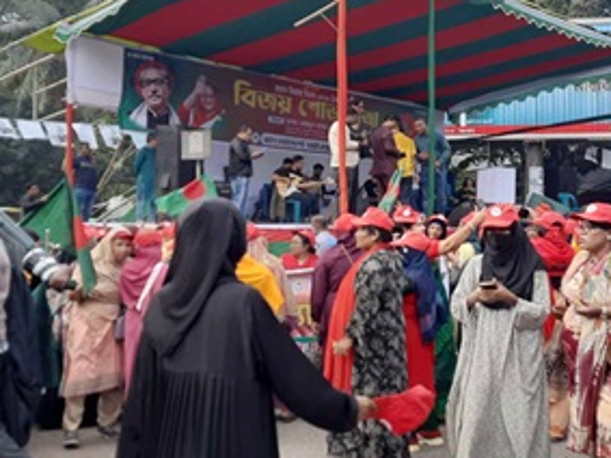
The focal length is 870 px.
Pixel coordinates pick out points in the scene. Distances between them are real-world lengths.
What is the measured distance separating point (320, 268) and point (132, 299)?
4.85 ft

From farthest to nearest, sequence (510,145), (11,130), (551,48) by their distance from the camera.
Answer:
(510,145) > (11,130) > (551,48)

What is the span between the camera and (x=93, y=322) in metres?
6.77

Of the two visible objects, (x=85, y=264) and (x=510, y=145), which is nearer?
(x=85, y=264)

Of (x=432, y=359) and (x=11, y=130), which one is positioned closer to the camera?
(x=432, y=359)

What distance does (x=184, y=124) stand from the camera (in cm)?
1386

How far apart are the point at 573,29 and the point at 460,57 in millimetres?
2710

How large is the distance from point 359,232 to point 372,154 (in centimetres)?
755

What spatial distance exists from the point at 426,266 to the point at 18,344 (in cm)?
288

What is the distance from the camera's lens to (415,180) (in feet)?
44.6

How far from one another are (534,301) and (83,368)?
11.5 ft

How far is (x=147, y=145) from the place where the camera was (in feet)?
42.4

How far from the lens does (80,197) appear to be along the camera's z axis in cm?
1321

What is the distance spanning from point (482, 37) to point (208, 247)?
10.4 meters

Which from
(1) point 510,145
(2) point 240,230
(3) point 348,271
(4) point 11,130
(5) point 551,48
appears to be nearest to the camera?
(2) point 240,230

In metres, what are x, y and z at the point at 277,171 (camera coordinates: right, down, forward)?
(-0.45, -0.93, 14.22)

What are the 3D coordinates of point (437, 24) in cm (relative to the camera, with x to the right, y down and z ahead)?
(179, -276, 1181)

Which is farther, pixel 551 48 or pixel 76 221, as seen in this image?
pixel 551 48

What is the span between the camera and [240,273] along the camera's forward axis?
6746mm

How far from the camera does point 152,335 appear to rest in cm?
275

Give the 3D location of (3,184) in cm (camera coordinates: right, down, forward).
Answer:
(-978, -143, 2889)

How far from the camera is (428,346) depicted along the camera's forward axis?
619 cm

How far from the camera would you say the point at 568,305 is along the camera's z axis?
4721 millimetres
